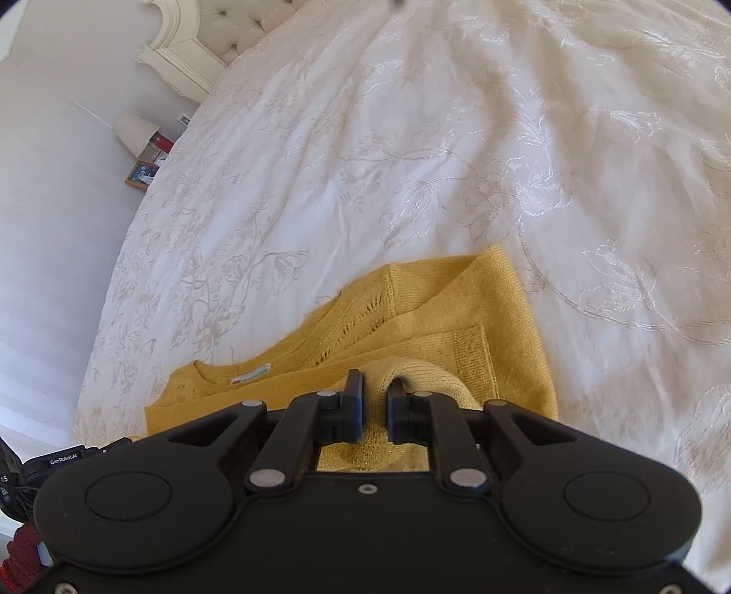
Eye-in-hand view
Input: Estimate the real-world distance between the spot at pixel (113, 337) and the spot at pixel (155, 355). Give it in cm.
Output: 28.1 centimeters
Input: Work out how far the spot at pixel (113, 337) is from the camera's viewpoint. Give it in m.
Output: 0.565 meters
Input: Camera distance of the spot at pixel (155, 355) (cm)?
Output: 40.9 centimeters
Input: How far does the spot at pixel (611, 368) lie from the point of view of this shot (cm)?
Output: 12.7 centimeters
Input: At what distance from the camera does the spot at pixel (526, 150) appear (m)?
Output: 0.201 meters
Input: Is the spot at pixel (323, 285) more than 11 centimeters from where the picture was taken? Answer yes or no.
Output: yes
